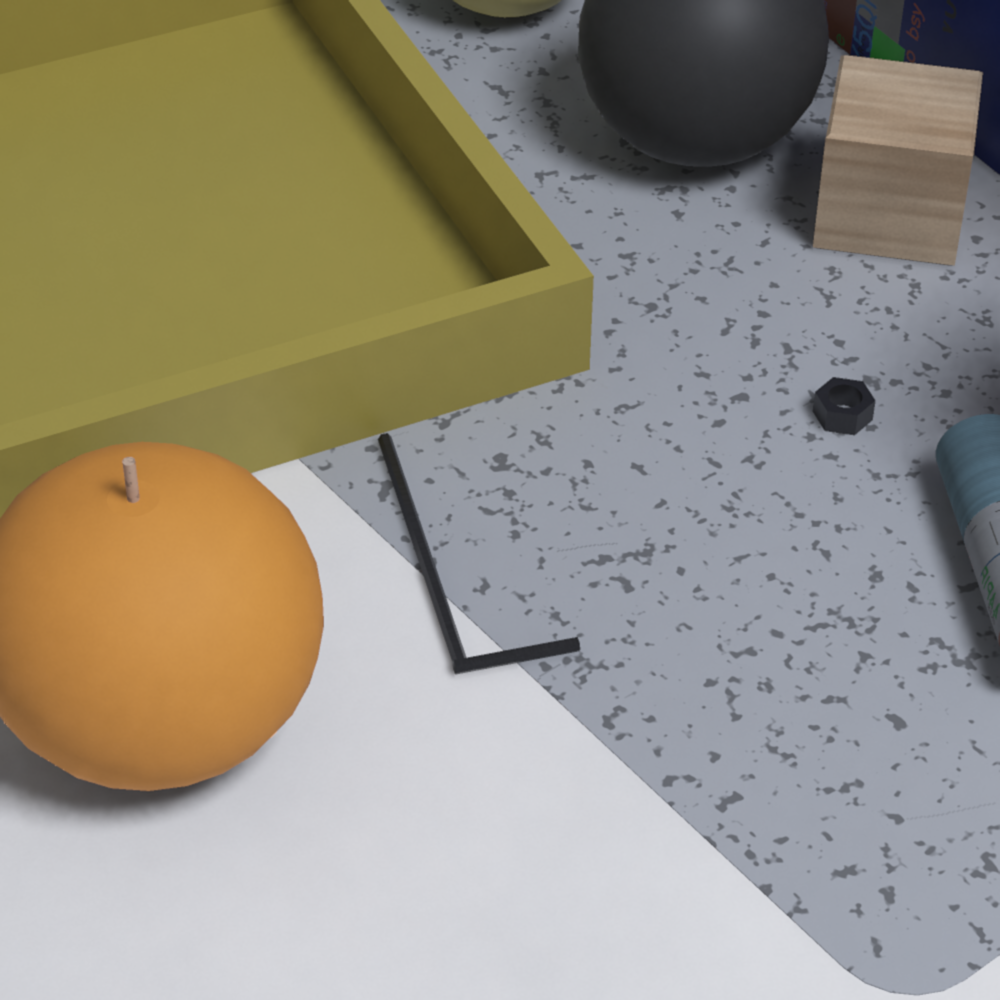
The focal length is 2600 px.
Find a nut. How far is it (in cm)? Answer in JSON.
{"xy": [843, 396], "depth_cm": 63.8}
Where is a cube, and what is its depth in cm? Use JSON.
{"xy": [897, 160], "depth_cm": 65.9}
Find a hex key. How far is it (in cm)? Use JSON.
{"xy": [439, 593], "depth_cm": 58.9}
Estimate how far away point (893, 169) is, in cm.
66.1
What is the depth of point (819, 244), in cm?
68.2
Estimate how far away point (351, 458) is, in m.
0.625
